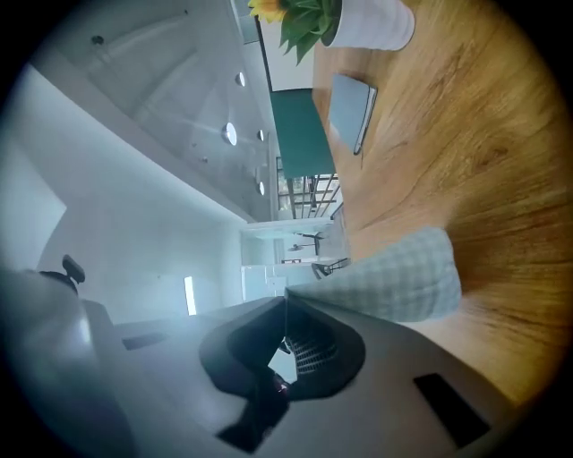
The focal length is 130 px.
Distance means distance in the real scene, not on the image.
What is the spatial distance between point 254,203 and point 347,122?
4.84m

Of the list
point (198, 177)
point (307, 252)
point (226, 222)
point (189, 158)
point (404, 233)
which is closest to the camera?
point (404, 233)

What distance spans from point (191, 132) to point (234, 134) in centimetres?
109.3

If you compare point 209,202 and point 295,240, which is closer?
point 209,202

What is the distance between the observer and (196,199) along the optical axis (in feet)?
5.92

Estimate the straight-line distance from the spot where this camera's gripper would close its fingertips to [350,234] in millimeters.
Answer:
348

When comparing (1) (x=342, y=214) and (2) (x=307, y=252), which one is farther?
(2) (x=307, y=252)

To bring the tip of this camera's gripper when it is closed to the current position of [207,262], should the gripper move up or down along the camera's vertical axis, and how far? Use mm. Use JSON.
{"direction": "down", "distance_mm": 697}

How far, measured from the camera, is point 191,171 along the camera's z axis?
1381 millimetres

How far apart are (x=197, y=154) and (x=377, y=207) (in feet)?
12.03

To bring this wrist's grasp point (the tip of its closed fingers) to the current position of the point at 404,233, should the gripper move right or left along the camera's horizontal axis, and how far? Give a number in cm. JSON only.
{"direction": "right", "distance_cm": 18.3}

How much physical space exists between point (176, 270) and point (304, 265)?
2.68 meters

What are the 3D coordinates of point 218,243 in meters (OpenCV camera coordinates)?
(-1.775, 0.312, 3.179)

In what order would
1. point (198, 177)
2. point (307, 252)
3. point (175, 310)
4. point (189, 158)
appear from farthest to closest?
point (307, 252) > point (189, 158) > point (175, 310) > point (198, 177)

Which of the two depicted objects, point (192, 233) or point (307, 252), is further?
point (307, 252)

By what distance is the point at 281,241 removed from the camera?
12.953 feet

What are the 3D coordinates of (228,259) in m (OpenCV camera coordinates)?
(-1.462, 0.697, 3.120)

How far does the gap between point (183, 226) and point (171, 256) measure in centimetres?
65.9

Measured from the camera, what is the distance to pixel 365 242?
0.30m

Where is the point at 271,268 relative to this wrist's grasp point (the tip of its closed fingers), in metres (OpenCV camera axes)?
(-0.385, 0.821, 2.973)

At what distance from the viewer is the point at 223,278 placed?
307.9 centimetres

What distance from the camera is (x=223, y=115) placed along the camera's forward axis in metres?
3.32

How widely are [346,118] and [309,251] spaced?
12.250 ft

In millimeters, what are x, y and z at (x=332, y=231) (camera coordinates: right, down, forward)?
(1053, -4, 3153)

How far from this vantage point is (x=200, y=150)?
2607mm

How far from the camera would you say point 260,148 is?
557.3cm

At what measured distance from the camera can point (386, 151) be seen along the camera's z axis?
17.6 centimetres
